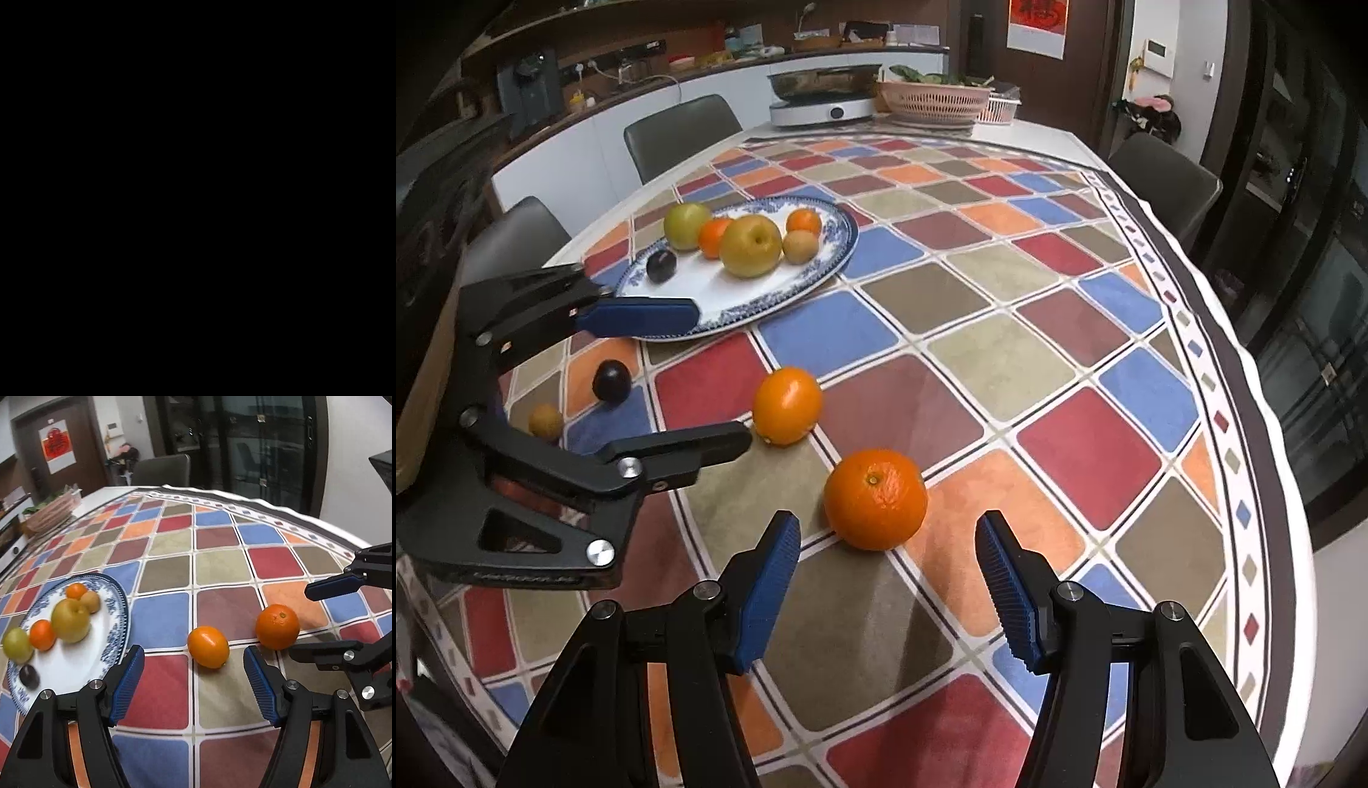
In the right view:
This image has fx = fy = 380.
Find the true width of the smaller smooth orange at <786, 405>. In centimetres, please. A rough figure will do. About 3 cm
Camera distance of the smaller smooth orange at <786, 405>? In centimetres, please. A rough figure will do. About 16 cm
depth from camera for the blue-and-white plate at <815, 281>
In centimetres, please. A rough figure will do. About 23 cm
